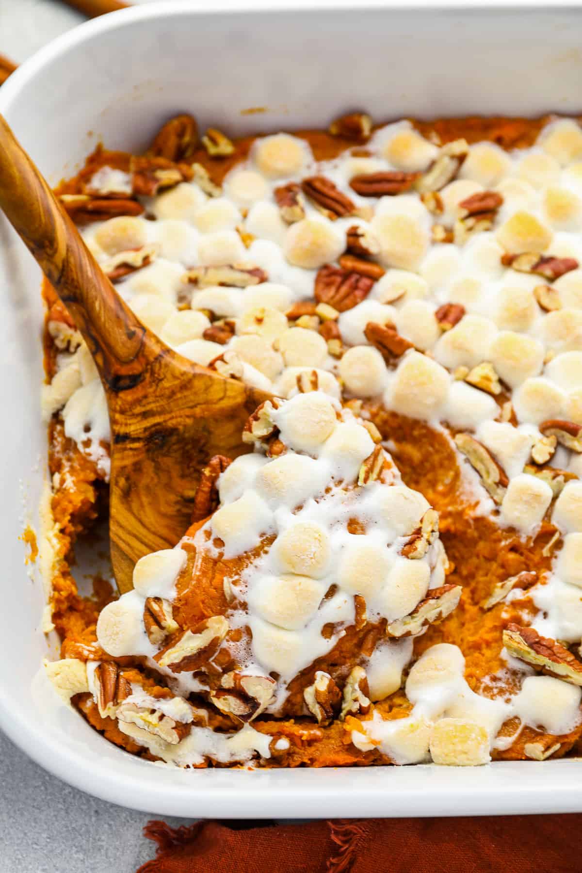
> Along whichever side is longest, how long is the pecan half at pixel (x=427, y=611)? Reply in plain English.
I'd say 2.4 centimeters.
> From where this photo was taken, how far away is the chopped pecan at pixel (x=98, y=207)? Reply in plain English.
The depth is 43.2 centimeters.
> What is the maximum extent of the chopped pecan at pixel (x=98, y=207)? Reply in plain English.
Probably 2.6 centimeters.
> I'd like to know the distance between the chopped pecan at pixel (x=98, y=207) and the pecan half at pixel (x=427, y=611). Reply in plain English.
About 16.4 centimeters apart.
